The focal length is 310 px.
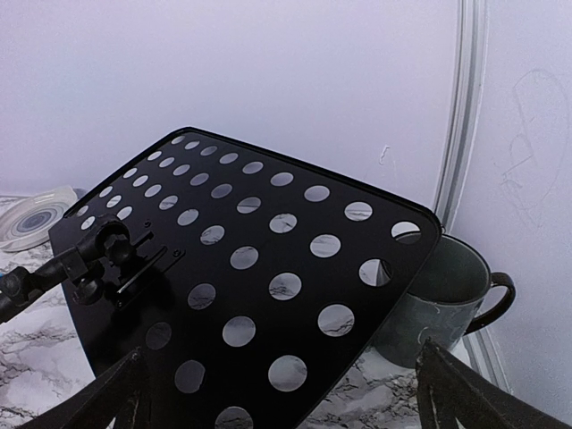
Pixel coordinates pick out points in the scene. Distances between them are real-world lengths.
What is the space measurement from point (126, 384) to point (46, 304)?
313 mm

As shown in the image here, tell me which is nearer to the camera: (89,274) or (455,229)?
(89,274)

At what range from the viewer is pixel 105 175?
52.4cm

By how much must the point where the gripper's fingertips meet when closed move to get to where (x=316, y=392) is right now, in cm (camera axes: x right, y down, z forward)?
(1.9, 4.4, 5.0)

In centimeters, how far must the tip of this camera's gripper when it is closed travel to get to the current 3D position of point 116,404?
5.4

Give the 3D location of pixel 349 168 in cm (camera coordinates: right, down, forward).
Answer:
(10.6, -6.5, 44.7)

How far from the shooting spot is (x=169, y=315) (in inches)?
7.94

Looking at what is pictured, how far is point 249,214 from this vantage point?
26.0 centimetres

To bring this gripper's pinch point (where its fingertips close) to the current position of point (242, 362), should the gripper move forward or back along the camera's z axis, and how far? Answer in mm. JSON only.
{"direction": "forward", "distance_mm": 72}

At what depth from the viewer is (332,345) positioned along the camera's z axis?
162mm

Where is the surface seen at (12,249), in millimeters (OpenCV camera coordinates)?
(-430, 60, 364)

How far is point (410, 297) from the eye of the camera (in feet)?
0.625

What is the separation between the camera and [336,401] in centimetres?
20.4

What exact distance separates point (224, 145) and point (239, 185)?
9.8 centimetres

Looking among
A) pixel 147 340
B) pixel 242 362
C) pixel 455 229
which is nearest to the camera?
pixel 242 362

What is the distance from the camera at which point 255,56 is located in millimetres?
390

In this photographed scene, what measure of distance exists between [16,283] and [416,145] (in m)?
0.477

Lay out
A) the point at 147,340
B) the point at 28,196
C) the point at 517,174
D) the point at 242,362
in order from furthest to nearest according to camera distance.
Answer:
the point at 28,196, the point at 517,174, the point at 147,340, the point at 242,362

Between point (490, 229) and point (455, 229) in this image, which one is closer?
point (490, 229)

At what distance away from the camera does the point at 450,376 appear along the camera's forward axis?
0.232ft

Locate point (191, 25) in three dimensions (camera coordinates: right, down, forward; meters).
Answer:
(-0.125, -0.269, 0.376)

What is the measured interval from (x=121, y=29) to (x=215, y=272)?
0.424m

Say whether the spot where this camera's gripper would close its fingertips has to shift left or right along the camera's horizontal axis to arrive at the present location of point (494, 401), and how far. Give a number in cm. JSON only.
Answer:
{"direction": "right", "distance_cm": 5.2}

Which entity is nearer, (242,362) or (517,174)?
(242,362)

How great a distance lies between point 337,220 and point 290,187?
0.203 ft

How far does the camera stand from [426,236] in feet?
0.661

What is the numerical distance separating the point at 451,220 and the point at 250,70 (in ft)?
1.197
